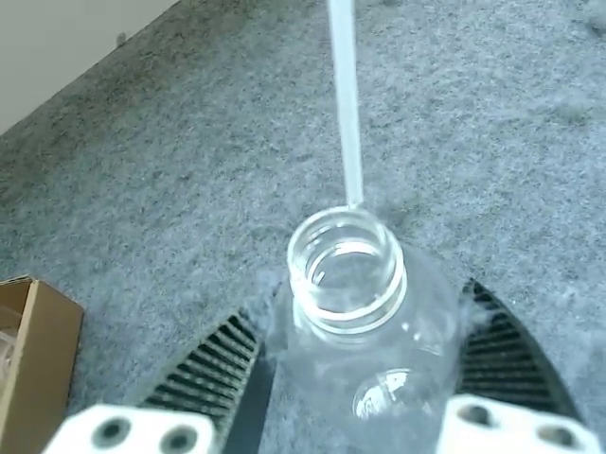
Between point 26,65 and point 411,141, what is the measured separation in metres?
0.349

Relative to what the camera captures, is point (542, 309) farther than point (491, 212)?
No

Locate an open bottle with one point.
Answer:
[346,274]

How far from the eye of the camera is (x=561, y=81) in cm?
27.7

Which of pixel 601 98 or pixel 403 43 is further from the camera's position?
pixel 403 43

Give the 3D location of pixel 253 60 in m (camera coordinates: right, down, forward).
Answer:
(-0.043, -0.142, 0.368)

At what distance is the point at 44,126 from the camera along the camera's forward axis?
38.7cm

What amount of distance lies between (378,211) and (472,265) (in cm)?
6.2

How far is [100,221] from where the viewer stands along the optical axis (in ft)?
1.006

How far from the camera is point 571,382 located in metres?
0.186

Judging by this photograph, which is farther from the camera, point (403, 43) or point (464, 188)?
point (403, 43)

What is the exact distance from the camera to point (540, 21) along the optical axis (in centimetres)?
31.2

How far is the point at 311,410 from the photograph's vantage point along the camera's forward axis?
0.669 feet

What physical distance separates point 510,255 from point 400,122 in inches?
4.61

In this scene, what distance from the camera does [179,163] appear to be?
32.1 cm

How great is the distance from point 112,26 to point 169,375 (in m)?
0.430

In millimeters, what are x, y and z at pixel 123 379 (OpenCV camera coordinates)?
(-99, 85, 236)

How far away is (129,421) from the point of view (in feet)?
0.258
